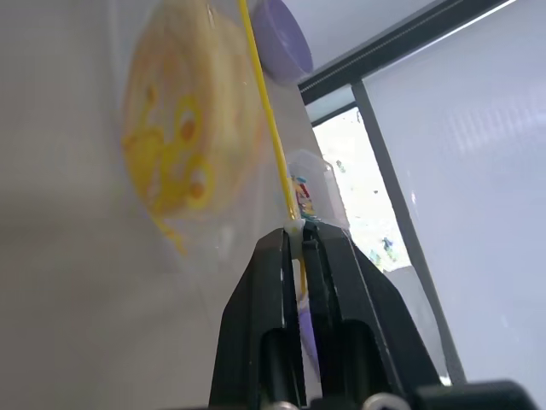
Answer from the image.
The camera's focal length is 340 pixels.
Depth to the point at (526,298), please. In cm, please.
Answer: ~57.1 cm
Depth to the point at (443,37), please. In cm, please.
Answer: ~69.5 cm
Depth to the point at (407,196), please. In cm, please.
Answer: ~70.6 cm
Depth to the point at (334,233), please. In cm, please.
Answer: ~8.6 cm
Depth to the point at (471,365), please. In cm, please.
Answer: ~60.3 cm
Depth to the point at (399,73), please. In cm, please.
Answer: ~73.9 cm
